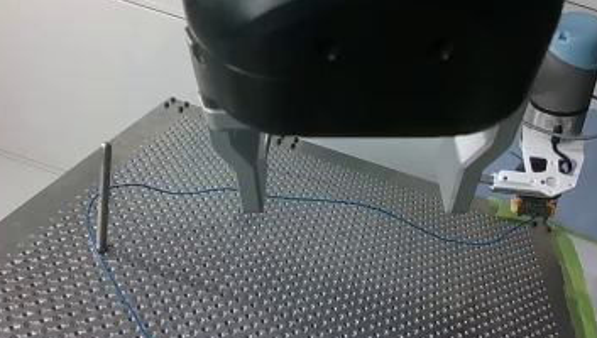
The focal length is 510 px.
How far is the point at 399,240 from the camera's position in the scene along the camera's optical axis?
84.3 cm

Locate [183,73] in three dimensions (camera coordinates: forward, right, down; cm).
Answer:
(157.0, -34.6, -28.8)

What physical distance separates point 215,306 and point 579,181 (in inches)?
36.26

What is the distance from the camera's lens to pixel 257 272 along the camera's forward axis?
70.0 centimetres

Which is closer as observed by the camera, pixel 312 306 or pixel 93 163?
pixel 312 306

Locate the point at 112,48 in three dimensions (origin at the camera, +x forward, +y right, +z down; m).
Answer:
(1.586, -0.562, -0.366)

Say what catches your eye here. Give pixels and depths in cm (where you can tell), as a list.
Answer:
- upright post (104, 198): 63.2 cm
- thin blue cable (163, 190)

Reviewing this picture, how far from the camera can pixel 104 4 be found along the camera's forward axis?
1524mm

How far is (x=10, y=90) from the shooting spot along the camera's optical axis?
5.754ft

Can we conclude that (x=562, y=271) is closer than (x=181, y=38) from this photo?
Yes

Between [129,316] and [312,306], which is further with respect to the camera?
[312,306]

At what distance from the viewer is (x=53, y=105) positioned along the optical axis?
1.741 m

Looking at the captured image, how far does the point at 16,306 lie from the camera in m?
0.568

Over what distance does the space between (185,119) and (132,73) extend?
67.4 centimetres

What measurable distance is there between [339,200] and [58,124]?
1.256 metres

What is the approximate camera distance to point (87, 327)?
567 millimetres

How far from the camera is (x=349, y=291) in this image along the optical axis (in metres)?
0.708

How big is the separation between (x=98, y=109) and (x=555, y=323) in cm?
146.9
